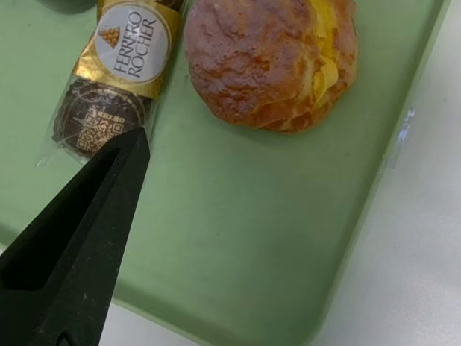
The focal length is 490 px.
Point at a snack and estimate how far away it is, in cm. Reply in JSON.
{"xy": [270, 23], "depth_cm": 18.3}
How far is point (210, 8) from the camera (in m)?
0.187
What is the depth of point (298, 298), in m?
0.234
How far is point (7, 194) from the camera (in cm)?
26.0
